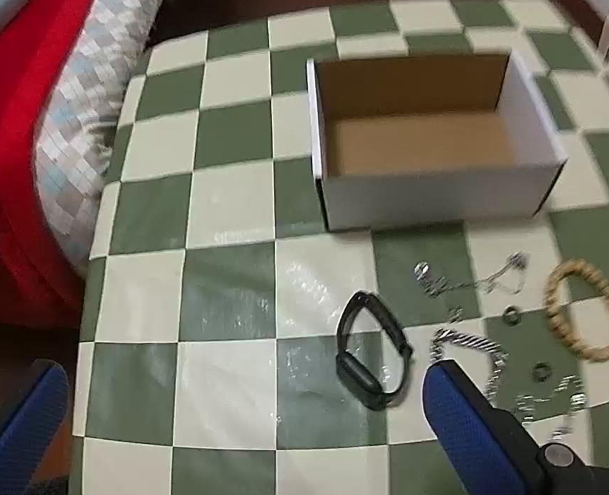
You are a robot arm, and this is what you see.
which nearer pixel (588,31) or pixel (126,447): pixel (126,447)
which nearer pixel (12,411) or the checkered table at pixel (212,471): pixel (12,411)
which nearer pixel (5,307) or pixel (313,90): pixel (313,90)
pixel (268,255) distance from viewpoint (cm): 32.9
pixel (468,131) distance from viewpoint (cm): 35.4
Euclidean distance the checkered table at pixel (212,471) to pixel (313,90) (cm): 27.9
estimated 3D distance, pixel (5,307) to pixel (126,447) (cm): 41.8
